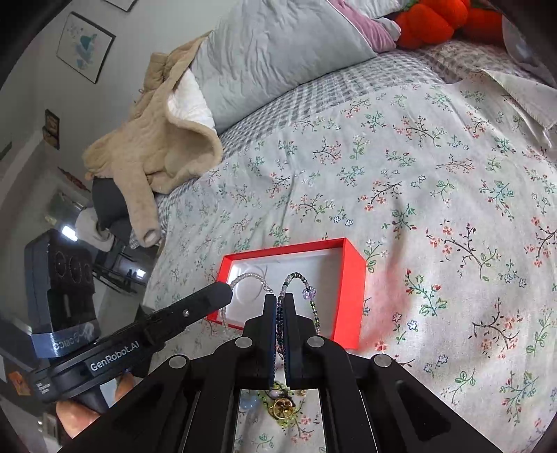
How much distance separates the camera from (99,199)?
3.242 ft

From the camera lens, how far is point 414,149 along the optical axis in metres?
0.242

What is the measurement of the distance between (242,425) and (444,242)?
320 mm

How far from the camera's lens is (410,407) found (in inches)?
1.81

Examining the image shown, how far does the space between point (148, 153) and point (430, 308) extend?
3.740ft

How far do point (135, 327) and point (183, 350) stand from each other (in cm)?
31.6

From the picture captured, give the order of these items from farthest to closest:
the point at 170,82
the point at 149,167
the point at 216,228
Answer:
1. the point at 149,167
2. the point at 170,82
3. the point at 216,228

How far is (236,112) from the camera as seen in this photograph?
0.619 meters

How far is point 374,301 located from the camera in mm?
193

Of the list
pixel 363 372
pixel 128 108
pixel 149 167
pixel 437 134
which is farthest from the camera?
pixel 128 108

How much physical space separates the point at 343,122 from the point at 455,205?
23.4 centimetres

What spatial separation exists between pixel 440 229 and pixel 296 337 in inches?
7.28

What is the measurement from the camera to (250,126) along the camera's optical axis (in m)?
0.557

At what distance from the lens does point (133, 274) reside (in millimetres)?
2066

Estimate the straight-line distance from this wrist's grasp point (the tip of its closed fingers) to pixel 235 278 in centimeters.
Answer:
16.5

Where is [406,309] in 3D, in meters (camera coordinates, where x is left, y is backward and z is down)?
(-0.114, -0.163, 0.057)

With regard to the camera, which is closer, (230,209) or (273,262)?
(273,262)

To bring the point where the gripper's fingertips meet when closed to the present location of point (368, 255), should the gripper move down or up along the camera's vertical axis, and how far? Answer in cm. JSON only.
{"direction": "up", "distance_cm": 2.6}

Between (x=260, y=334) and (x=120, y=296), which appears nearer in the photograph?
(x=260, y=334)

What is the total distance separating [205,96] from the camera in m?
0.599

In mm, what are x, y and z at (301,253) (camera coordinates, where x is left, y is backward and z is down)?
(-23, -219, 8)

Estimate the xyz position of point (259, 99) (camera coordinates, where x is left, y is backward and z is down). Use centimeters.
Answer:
(6.5, -56.7, -46.4)

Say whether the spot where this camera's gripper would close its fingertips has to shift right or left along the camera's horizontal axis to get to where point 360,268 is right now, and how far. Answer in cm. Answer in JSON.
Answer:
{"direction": "right", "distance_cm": 7.7}

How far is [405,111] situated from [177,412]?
40.0cm

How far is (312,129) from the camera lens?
351 millimetres

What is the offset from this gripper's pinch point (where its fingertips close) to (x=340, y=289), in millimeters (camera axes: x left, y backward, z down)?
(-46, -29, -3)
